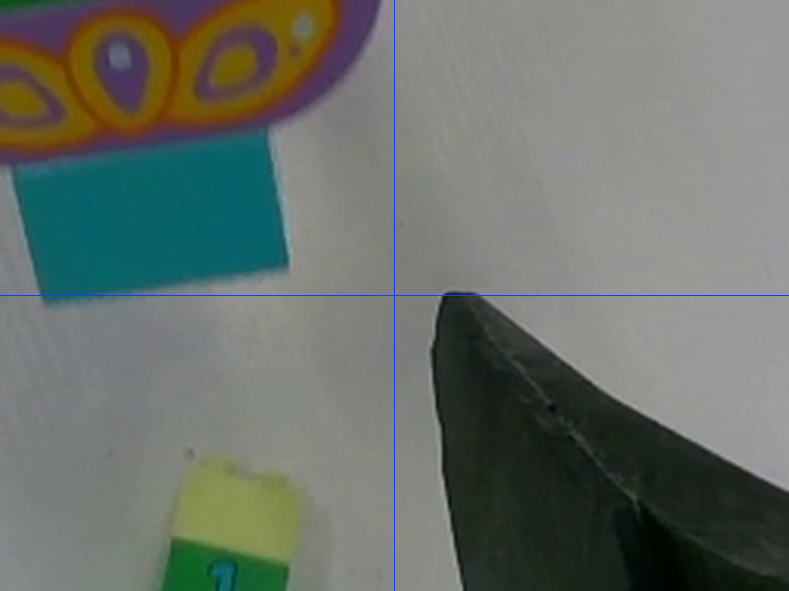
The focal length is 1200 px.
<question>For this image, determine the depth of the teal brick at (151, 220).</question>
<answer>approximately 147 mm</answer>
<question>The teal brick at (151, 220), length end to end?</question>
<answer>approximately 32 mm</answer>
